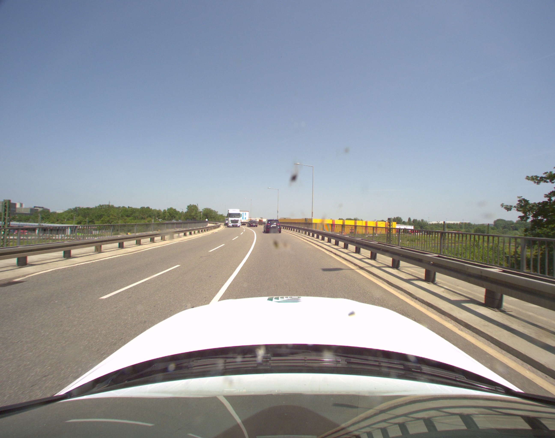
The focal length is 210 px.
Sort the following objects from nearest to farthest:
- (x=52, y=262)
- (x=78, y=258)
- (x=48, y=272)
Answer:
(x=48, y=272), (x=52, y=262), (x=78, y=258)

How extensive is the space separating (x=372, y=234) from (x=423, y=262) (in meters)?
8.74

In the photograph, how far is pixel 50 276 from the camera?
579cm

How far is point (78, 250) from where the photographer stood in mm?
9211

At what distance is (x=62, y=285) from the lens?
4.97 meters

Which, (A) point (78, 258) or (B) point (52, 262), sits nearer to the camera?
(B) point (52, 262)

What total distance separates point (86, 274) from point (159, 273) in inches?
85.6

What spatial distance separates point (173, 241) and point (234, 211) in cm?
3011

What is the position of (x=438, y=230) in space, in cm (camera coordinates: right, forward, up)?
(590, 779, -47)

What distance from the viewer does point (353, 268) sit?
630cm

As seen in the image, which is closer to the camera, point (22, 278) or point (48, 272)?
point (22, 278)

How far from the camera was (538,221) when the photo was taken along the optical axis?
886cm

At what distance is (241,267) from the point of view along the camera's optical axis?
6.59m

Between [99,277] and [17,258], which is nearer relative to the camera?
[99,277]

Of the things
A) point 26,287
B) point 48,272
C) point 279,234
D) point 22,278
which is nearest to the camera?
point 26,287

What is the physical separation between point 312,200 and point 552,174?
2009cm

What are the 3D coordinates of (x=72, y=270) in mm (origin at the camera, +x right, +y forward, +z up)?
(-6440, 6389, -1615)

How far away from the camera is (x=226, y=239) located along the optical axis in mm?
15656

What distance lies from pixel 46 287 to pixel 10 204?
29.6 metres

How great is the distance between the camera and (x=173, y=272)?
5986 mm

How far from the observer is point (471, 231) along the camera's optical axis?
6.47 meters

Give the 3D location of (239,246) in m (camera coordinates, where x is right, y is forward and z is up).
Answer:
(-2.32, 11.42, -1.58)

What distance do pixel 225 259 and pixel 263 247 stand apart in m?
3.30
